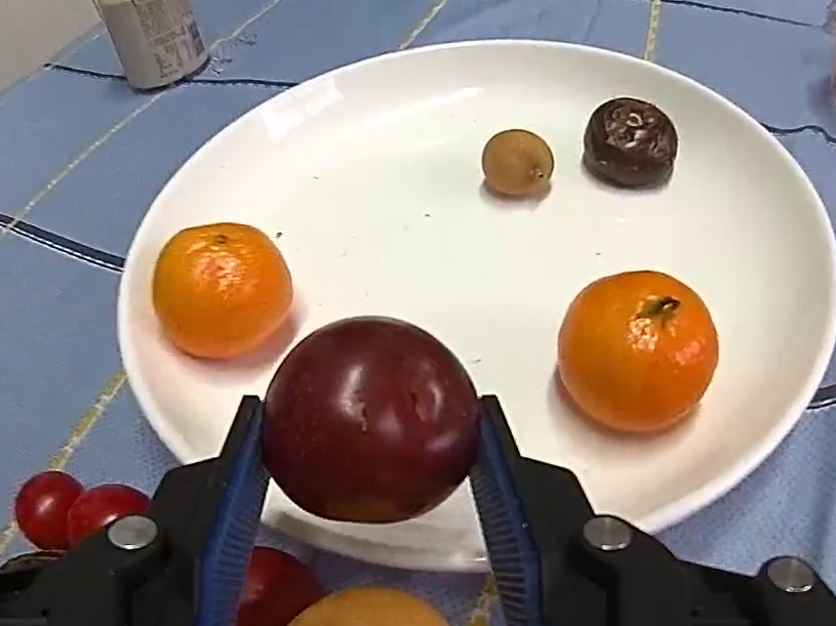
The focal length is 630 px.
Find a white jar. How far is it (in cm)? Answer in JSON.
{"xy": [152, 21], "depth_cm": 38.9}
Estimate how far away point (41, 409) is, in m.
0.226
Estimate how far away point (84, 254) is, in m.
0.297
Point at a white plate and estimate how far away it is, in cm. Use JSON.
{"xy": [377, 200], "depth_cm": 27.2}
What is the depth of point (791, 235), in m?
0.186
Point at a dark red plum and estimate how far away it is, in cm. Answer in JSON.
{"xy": [372, 420], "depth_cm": 10.2}
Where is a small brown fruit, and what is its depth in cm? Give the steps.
Location: (518, 164)
Edges: (481, 165), (554, 165)
Apparent size = 554 - 481 = 73 px
Real size ≈ 2.9 cm
Depth = focal length * real size / apparent size = 630 * 2.9 / 73 = 25.0 cm
